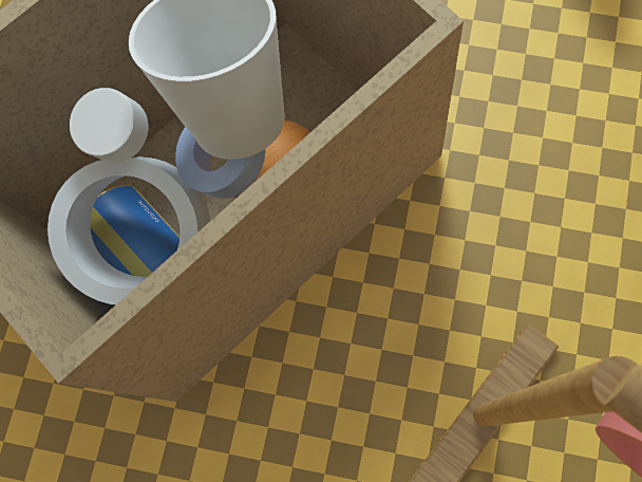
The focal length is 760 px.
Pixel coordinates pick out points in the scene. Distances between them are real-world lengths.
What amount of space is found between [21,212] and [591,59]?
50.0 cm

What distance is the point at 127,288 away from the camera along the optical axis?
52.0cm

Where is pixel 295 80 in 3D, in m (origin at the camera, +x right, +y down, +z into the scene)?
(-0.023, -0.143, 0.674)

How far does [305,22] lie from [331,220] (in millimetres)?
195

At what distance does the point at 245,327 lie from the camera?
59.7cm

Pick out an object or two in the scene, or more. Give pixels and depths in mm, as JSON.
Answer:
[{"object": "cup", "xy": [211, 43], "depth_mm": 499}, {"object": "cylinder", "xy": [109, 125], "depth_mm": 489}]

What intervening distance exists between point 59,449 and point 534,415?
41.9cm

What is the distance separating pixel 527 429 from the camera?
584 mm

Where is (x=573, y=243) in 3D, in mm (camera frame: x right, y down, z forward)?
(210, 2, 617)

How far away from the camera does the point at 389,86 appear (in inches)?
16.88

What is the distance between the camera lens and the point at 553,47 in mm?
662

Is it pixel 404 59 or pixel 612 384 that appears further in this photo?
pixel 404 59

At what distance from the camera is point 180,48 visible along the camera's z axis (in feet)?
1.605

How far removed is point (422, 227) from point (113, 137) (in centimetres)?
26.6

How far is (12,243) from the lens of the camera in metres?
0.511

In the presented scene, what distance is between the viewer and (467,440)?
575mm

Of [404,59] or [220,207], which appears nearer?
[404,59]
